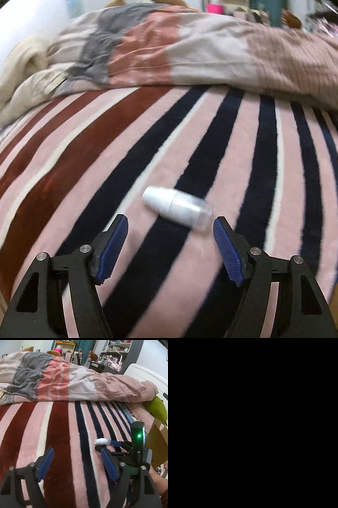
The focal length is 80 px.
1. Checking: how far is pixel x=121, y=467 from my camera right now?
about 73 mm
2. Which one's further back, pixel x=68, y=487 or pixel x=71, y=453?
pixel x=71, y=453
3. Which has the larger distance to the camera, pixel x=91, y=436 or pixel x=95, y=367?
pixel x=95, y=367
